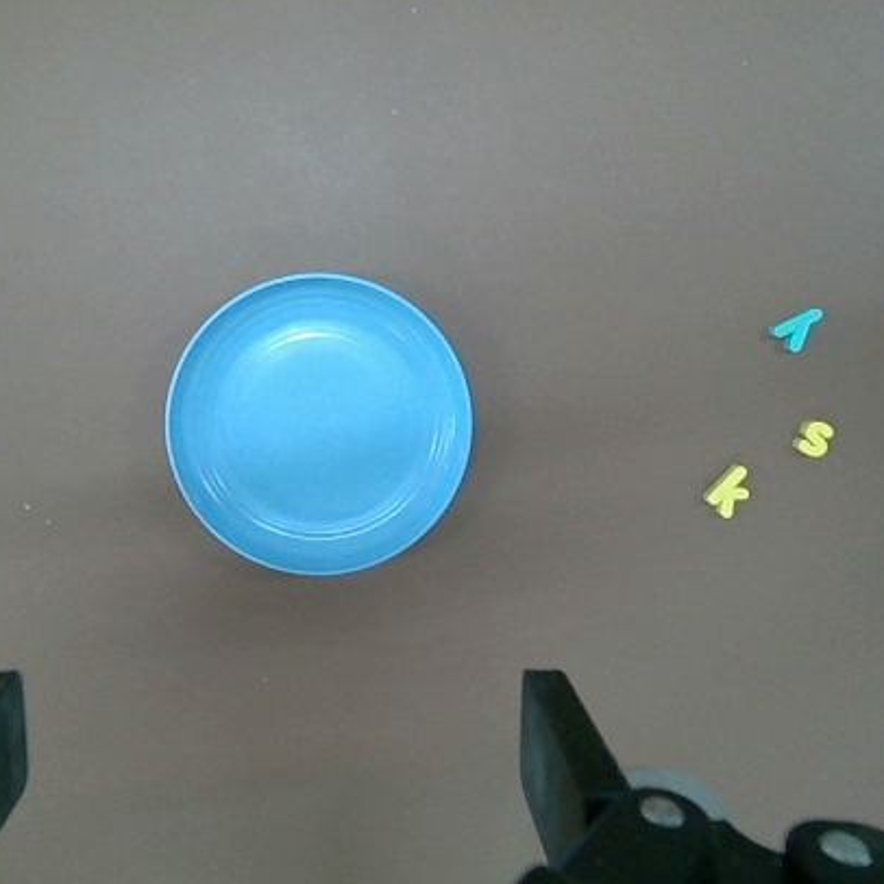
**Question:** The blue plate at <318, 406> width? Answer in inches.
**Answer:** 7.8 inches.

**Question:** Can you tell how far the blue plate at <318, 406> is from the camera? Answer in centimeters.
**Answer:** 56.0 centimeters.

